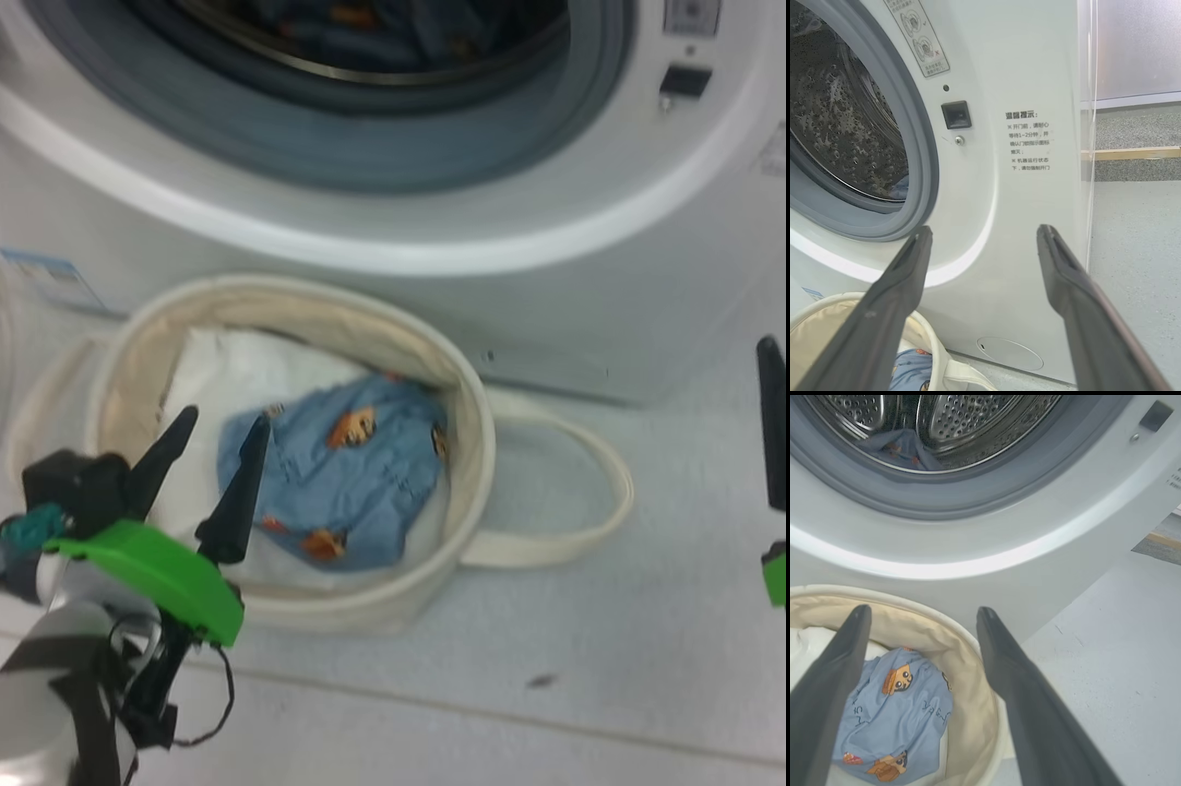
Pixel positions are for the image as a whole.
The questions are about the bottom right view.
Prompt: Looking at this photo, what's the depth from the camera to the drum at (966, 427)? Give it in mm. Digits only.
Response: 518

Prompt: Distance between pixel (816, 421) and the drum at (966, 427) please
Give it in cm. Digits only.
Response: 36.2

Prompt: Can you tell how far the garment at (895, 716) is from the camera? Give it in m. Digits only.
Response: 0.280

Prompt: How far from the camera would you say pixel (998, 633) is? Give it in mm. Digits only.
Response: 93

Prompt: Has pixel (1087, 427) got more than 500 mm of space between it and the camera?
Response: no

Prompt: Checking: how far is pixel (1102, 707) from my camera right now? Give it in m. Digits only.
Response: 0.676

